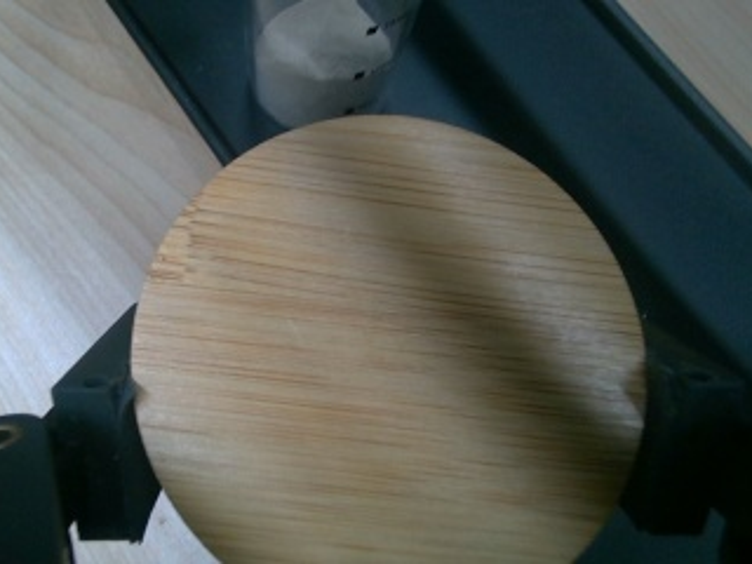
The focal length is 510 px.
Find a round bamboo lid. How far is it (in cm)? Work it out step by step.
Pixel: (388, 341)
Endpoints: (135, 339), (642, 339)
Span in the image = 642 - 135 = 507 px
True span ≈ 6.1 cm
Distance from the camera = focal length × true span / span in the image = 510 × 6.1 / 507 = 6.1 cm
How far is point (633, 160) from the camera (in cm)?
22.6
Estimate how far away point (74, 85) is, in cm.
22.4
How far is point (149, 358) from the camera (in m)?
0.060
